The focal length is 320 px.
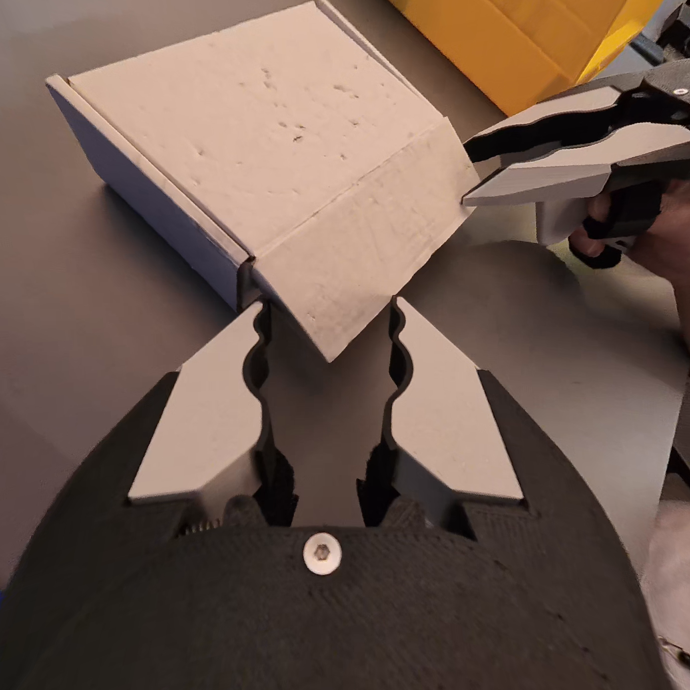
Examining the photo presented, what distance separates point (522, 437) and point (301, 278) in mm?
91

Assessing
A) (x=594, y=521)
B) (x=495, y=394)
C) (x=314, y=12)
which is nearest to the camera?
(x=594, y=521)

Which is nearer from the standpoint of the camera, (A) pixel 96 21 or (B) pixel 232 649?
(B) pixel 232 649

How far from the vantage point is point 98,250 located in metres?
0.153

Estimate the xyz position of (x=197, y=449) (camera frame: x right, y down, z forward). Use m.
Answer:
(-0.033, 0.022, 0.071)

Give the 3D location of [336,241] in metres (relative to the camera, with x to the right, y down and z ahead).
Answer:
(-0.004, -0.045, 0.136)

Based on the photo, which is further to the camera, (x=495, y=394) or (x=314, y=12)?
(x=314, y=12)

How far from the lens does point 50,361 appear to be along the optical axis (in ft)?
0.443

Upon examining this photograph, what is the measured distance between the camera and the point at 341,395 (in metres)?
0.173

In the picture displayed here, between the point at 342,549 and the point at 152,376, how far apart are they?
130 mm

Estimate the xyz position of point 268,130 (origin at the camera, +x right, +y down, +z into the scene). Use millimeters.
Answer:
(-34, -97, 138)

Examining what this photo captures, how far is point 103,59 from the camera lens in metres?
0.184

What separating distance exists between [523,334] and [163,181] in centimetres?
22.8

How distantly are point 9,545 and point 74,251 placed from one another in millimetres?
124

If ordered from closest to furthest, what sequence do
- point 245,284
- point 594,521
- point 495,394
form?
point 594,521 → point 495,394 → point 245,284

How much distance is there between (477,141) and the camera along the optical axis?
0.191 m

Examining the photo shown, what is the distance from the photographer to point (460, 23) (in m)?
0.272

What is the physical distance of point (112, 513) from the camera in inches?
2.34

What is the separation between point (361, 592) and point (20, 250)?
0.648 feet

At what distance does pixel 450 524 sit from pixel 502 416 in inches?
1.11

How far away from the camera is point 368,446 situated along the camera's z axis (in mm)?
171

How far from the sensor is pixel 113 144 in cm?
11.6

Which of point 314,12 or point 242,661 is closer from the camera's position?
point 242,661
